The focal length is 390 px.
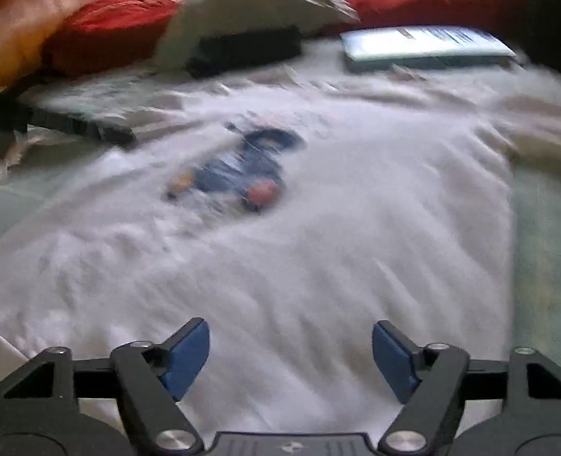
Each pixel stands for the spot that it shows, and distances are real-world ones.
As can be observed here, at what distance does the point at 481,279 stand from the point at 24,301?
0.990 feet

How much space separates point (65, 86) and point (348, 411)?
113.5cm

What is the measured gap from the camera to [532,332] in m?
0.163

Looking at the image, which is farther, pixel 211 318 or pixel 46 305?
pixel 46 305

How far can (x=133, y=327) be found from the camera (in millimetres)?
209

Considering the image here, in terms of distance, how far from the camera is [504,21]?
0.604 meters

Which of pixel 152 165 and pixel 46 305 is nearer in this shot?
pixel 46 305

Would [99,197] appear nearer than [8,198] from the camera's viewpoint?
Yes

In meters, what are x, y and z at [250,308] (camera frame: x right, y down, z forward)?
(-0.016, 0.043, 0.206)

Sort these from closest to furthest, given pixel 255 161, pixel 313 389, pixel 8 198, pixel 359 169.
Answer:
pixel 313 389 → pixel 359 169 → pixel 255 161 → pixel 8 198

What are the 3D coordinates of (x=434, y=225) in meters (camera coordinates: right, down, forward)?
(0.094, -0.002, 0.226)

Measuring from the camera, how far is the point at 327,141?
0.338 m

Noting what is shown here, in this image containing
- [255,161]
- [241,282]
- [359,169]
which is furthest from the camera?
[255,161]

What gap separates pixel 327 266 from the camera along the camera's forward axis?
0.219 metres

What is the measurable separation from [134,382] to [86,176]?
0.366 m

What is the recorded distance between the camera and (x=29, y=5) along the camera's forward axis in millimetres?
1102

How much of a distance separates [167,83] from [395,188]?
56.2 centimetres

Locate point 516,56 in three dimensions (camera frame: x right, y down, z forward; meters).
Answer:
(0.392, -0.289, 0.520)

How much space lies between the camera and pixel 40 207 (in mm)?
348

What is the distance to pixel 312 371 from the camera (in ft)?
0.564

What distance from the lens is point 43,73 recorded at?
3.907 ft

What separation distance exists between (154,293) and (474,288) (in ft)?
0.597

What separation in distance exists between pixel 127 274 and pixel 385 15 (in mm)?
738
